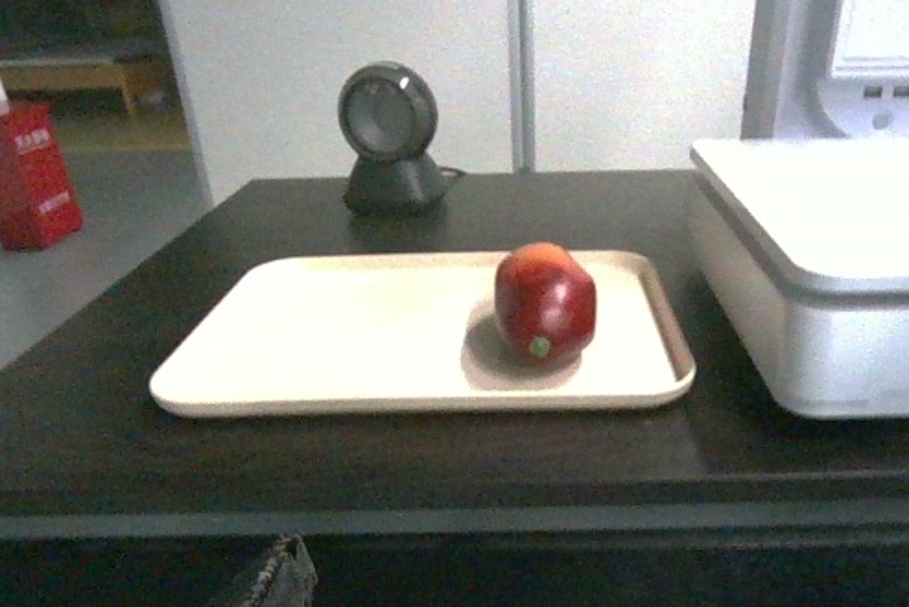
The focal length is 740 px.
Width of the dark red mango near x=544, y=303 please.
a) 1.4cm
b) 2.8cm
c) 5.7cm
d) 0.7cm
c
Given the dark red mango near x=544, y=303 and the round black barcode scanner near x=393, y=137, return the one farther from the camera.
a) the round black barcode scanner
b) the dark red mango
a
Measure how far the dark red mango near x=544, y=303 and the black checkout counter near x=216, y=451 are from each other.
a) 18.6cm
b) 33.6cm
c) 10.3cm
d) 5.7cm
a
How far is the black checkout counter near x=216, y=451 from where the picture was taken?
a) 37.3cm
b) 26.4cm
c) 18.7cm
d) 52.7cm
a
